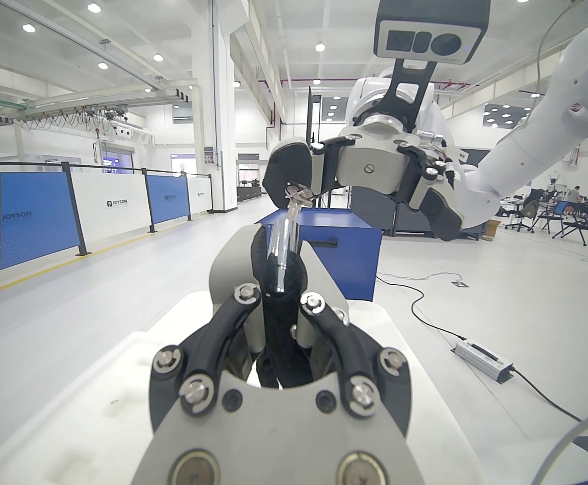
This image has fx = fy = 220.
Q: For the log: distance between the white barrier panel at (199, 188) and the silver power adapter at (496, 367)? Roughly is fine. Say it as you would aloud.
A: six thousand three hundred forty-nine millimetres
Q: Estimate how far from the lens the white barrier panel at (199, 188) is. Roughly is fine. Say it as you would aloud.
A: five thousand nine hundred sixty-three millimetres
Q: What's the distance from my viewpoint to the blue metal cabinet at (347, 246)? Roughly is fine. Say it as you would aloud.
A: six hundred eighty-five millimetres
